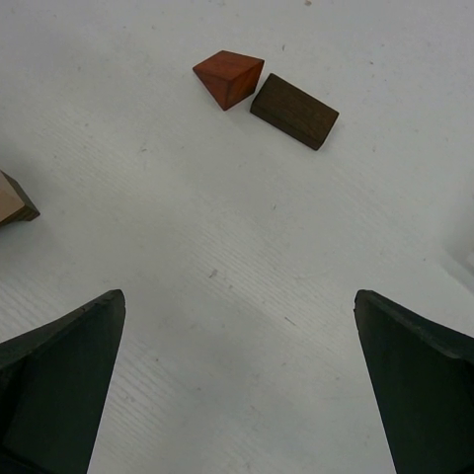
Tool tip moves 73 mm along its heading. Still short of the dark brown block at (281, 104) afterwards?

yes

If the gripper were to line up with the dark brown block at (281, 104), would it shift left or right?

right

